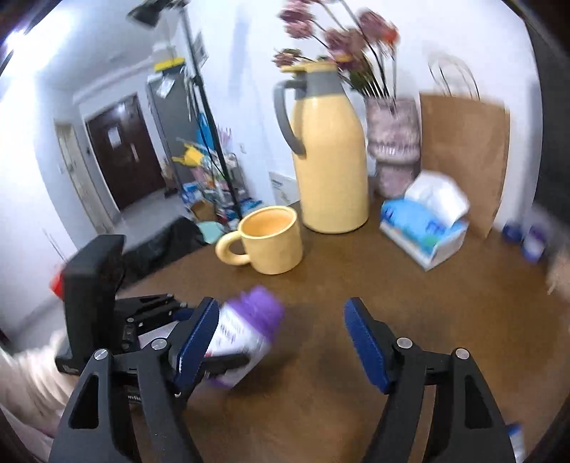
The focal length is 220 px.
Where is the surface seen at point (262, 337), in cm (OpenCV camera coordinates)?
(-1.7, 8.0, 17.2)

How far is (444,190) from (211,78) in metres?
1.798

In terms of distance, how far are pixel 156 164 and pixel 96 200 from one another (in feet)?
4.360

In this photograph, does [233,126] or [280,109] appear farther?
[233,126]

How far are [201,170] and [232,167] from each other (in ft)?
1.623

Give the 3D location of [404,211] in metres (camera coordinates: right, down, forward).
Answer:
(0.203, -0.050, 0.322)

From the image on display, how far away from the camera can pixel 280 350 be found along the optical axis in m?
0.240

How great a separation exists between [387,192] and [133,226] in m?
3.440

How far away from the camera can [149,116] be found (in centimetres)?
289.3

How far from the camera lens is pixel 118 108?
8.225ft

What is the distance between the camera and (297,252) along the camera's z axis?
349mm

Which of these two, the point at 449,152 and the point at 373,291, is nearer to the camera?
the point at 373,291

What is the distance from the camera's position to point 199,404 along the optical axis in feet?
0.626

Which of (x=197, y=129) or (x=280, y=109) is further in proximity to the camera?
(x=197, y=129)

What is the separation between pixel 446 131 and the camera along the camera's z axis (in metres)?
0.305

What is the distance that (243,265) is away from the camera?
385 millimetres

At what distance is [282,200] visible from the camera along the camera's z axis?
1300mm
